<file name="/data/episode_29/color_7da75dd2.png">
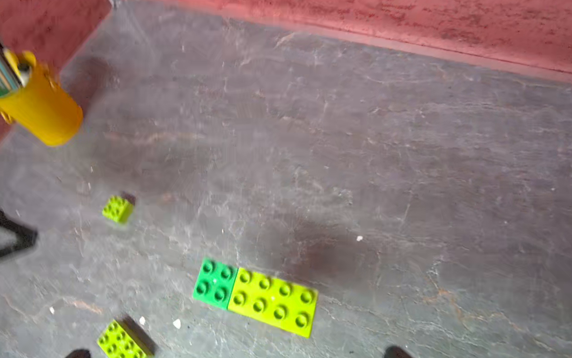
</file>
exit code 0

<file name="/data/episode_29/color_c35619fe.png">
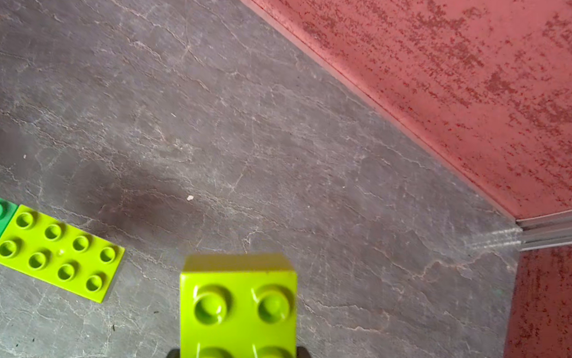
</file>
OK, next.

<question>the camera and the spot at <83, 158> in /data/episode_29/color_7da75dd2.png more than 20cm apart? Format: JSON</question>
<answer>{"result": true}</answer>
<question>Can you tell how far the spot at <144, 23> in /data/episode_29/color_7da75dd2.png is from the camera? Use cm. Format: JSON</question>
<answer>{"result_cm": 62.1}</answer>
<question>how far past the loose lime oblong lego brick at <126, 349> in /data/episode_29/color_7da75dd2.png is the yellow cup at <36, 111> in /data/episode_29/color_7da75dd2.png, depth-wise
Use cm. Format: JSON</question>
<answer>{"result_cm": 11.6}</answer>
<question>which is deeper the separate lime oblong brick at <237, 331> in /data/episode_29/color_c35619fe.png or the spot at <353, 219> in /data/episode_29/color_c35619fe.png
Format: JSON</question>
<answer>{"result": "spot at <353, 219> in /data/episode_29/color_c35619fe.png"}</answer>
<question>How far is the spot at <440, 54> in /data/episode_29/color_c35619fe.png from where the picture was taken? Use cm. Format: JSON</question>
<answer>{"result_cm": 44.3}</answer>
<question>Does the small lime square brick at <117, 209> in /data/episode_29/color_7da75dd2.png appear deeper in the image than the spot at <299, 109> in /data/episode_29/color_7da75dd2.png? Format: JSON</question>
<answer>{"result": false}</answer>
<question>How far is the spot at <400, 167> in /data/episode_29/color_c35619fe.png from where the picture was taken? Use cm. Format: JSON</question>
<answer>{"result_cm": 49.1}</answer>
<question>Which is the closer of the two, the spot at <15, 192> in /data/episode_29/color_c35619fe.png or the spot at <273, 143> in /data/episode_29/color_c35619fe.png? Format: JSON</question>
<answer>{"result": "spot at <15, 192> in /data/episode_29/color_c35619fe.png"}</answer>
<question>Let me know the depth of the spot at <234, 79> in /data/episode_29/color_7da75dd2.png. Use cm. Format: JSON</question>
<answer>{"result_cm": 52.0}</answer>
